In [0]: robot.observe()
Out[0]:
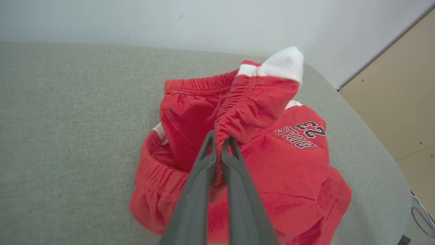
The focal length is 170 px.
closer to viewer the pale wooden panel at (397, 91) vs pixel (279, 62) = Pixel (279, 62).
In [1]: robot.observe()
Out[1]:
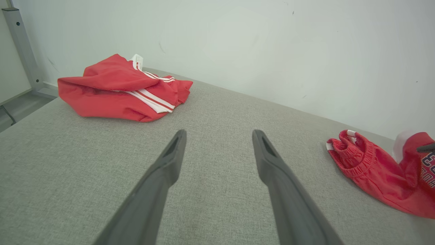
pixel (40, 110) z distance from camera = 25.4cm.
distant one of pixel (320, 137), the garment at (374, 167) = Pixel (320, 137).
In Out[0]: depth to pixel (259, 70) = 11.5cm.
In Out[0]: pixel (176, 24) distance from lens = 40.6cm.
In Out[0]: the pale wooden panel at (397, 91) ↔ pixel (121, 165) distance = 127.2cm.
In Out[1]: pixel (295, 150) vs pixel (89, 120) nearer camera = Pixel (89, 120).
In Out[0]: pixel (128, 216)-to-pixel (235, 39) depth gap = 38.7cm.
